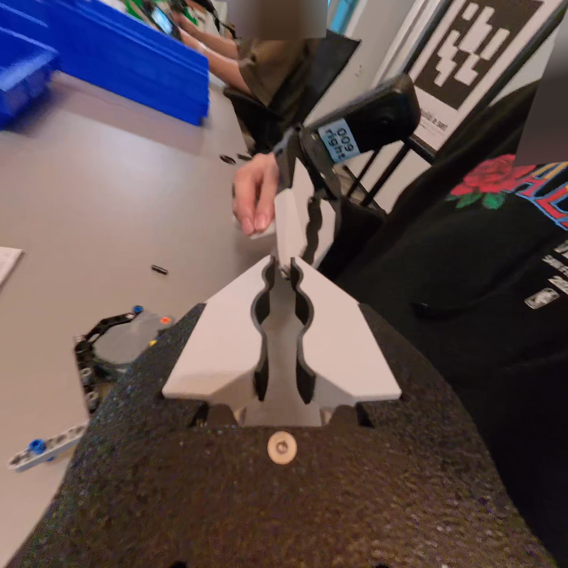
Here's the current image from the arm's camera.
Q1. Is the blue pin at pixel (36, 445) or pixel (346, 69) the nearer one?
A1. The blue pin at pixel (36, 445) is the nearer one.

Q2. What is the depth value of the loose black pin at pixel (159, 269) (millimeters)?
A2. It's roughly 250 mm from the lens.

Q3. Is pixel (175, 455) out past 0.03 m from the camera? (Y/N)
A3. Y.

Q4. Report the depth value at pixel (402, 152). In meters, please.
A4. Maybe 0.585 m.

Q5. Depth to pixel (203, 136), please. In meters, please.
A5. Close to 0.529 m.

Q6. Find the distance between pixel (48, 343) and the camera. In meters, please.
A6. Approximately 0.174 m.

